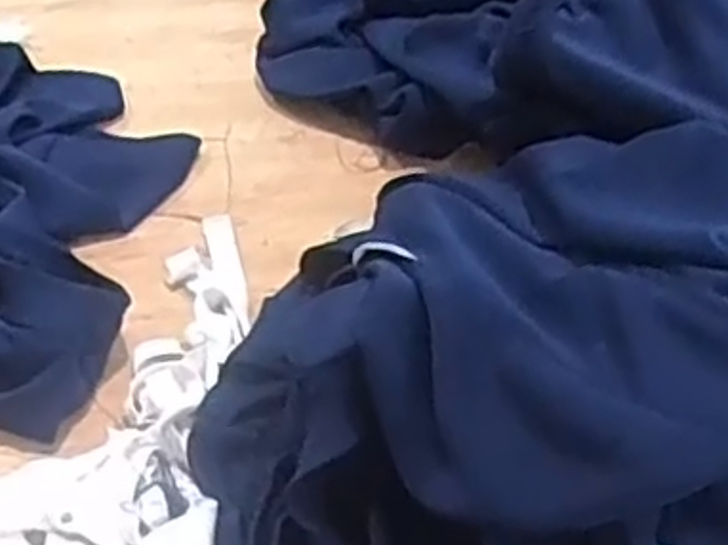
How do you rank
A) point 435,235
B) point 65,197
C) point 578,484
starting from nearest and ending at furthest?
1. point 578,484
2. point 435,235
3. point 65,197

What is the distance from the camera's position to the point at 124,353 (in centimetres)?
74.4

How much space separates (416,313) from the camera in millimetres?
549

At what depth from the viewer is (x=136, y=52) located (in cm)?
103.7

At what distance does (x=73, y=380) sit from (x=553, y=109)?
349mm

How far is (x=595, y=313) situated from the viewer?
514 millimetres

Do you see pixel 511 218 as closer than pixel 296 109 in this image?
Yes

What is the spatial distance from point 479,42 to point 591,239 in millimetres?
341

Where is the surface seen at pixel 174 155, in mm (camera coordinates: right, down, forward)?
(-152, -94, 883)

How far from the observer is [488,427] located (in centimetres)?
52.8

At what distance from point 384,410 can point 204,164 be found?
414mm

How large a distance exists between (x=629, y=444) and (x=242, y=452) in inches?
9.18

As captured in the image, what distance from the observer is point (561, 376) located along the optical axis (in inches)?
20.21

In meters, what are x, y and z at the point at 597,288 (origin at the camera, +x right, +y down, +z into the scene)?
(0.107, 0.008, 0.517)

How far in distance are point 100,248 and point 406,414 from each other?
0.36 m

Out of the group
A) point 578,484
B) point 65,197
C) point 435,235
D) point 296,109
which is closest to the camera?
point 578,484

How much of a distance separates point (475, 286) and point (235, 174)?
0.39m

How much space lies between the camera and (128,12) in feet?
3.57

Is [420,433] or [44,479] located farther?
[44,479]

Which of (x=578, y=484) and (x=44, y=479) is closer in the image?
(x=578, y=484)

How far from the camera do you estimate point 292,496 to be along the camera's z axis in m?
0.56

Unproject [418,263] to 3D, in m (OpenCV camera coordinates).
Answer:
(0.028, -0.004, 0.568)

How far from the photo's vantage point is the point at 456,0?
0.93 meters
